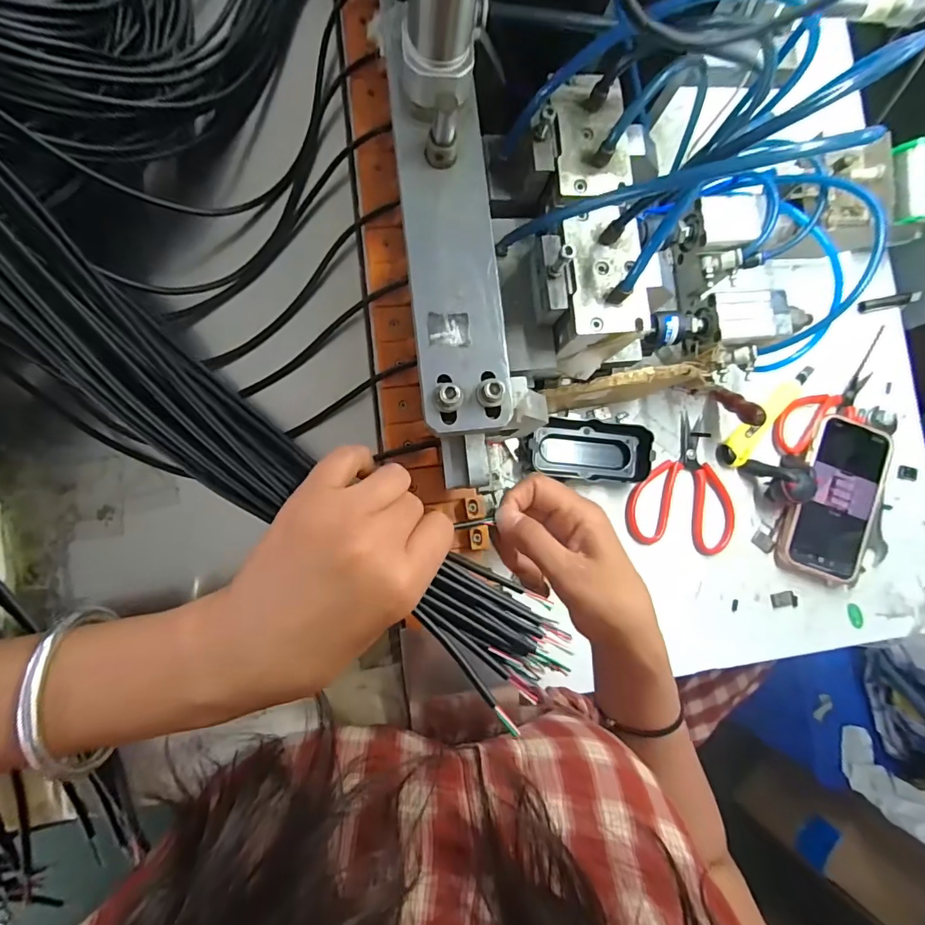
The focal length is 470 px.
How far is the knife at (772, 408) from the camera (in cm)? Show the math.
Edge pixels: (810, 366), (723, 465)
Real size across the view ~ 12.8 cm
Apparent size = sqrt((810 - 723)**2 + (465 - 366)**2) = 132 px
Depth = focal length * real size / apparent size = 470 * 12.8 / 132 = 45.6 cm
